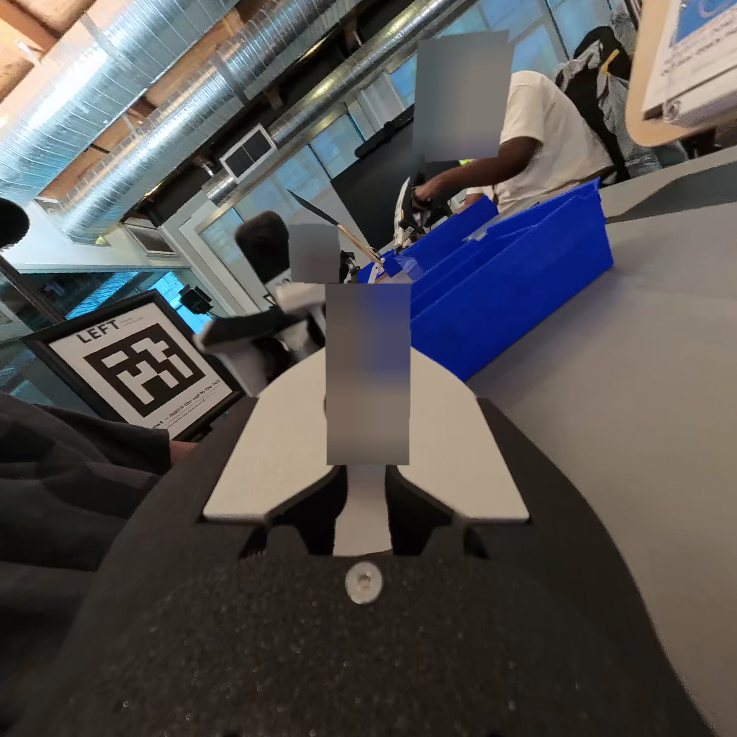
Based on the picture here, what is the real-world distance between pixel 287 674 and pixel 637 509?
0.628ft

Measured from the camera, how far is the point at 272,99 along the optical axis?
377.2cm

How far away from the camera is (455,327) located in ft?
1.12

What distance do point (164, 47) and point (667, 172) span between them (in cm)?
307.8

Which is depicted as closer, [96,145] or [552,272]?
[552,272]

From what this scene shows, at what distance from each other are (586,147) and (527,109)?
258mm

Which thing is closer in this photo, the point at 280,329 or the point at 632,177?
the point at 280,329

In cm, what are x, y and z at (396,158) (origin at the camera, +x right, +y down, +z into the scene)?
(31.8, -240.3, 353.5)

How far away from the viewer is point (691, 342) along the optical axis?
221 millimetres

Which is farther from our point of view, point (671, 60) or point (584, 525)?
point (671, 60)

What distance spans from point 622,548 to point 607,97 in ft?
4.91

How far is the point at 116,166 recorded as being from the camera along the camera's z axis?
280.3 cm

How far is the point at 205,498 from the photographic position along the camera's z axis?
66mm

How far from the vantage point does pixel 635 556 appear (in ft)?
0.47

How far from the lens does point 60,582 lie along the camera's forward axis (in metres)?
0.22

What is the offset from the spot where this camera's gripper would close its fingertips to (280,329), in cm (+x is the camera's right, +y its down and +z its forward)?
(-6.8, -2.1, 9.9)

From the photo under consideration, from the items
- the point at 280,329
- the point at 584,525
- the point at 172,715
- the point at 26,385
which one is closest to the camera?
the point at 172,715

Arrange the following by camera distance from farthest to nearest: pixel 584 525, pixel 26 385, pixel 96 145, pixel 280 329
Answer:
pixel 26 385 → pixel 96 145 → pixel 280 329 → pixel 584 525

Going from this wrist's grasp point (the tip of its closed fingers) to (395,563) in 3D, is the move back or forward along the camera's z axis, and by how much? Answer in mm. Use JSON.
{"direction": "back", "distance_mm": 92}

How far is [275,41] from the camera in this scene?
255.8cm

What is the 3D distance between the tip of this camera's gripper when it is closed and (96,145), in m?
4.54

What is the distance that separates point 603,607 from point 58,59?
11.198ft

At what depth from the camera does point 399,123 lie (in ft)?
11.03

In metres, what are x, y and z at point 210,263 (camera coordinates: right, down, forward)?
(-2.451, -1.633, 4.810)

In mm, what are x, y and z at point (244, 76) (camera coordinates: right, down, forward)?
(-1061, -2499, 2650)

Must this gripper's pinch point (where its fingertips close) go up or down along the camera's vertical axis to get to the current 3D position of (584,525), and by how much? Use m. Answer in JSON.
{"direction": "down", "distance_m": 0.041}

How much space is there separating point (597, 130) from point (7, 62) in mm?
3791
